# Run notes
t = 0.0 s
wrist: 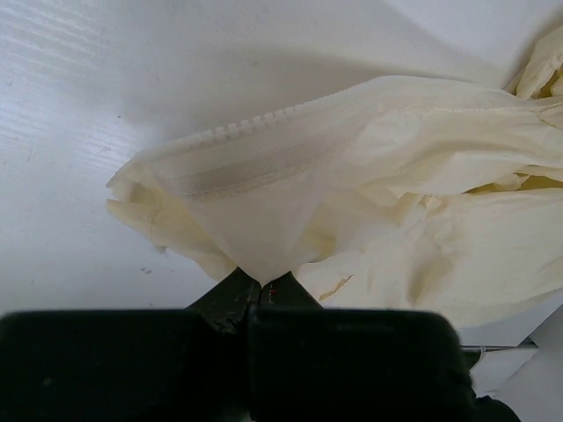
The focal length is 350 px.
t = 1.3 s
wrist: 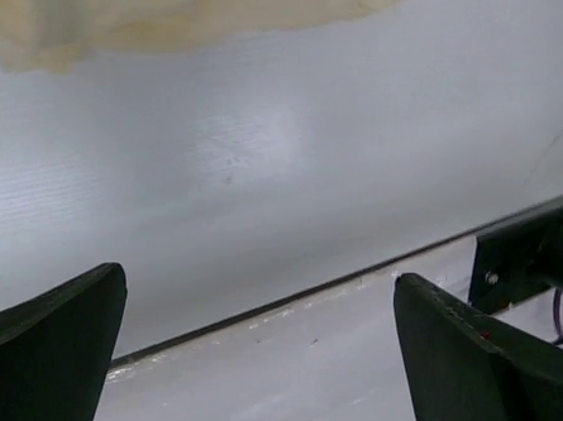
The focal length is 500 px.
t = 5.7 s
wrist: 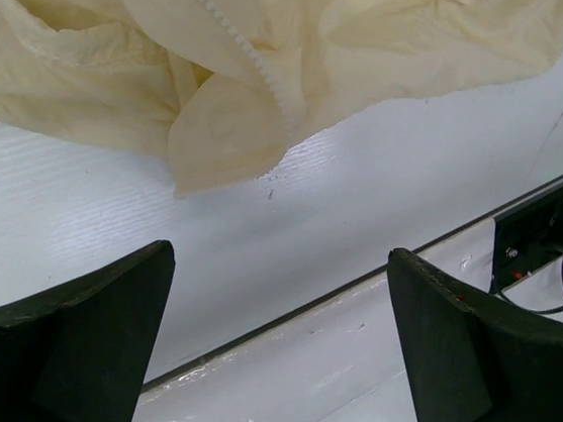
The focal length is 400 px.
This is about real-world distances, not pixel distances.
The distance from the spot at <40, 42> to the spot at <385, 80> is 214 mm.
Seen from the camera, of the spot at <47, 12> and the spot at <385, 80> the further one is the spot at <385, 80>.
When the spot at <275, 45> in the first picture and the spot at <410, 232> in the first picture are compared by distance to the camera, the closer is the spot at <275, 45> in the first picture.
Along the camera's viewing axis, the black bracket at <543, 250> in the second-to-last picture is 486 mm out.
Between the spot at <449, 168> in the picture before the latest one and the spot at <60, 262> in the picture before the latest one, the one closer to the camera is the spot at <60, 262> in the picture before the latest one.
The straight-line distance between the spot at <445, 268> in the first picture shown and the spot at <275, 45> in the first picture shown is 252 mm.
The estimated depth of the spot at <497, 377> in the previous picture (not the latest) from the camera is 79 mm.
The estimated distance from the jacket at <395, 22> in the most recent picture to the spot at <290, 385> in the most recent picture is 310 mm.
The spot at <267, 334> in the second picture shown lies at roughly 378 mm from the camera.
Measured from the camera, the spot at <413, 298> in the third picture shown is 116 mm away.
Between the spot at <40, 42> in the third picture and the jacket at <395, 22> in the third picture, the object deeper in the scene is the jacket at <395, 22> in the third picture.
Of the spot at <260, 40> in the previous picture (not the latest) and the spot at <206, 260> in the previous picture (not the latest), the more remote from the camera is the spot at <206, 260> in the previous picture (not the latest).
